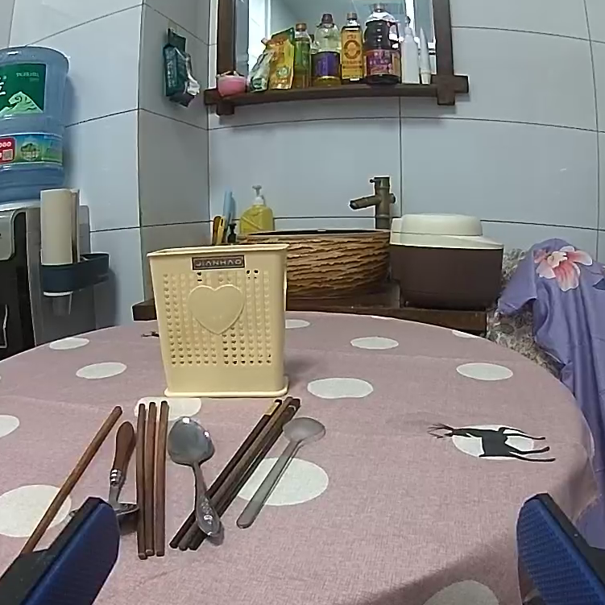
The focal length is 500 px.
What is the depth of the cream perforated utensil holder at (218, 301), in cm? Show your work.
True size ≈ 13.1 cm
Edges: (158, 322), (283, 320)
Size in pixels = √((283 - 158)² + (322 - 320)²) = 125 px
Depth = focal length × true size / size in pixels = 500 × 13.1 / 125 = 52.4 cm
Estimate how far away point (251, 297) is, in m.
0.486
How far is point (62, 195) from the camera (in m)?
0.909
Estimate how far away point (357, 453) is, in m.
0.391
